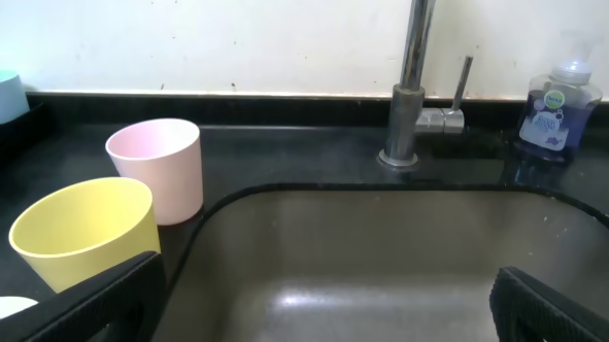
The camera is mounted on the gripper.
If this image loads line by line from the bottom up, which of the faucet or the thin lever handle appears on screen first? -> the faucet
Is the thin lever handle's pixel column index in the image lower than the yellow cup at (x=88, y=228)'s? -> no
Which has less clearance from the photo's top edge, the thin lever handle or the pink cup at (x=140, y=144)? -> the thin lever handle
With two side-by-side cameras at this spot, which would have the bigger pixel offset between views: the thin lever handle or the yellow cup at (x=88, y=228)? -> the yellow cup
If a robot mixed up left and right and fetched what it thought was the left one of the yellow cup at (x=88, y=228) and the faucet in this image, which would it bring, the faucet or the yellow cup at (x=88, y=228)? -> the faucet
If you listed the objects in the order a Hebrew reader scans a line, which comes last, the pink cup at (x=140, y=144) or the thin lever handle? -> the pink cup
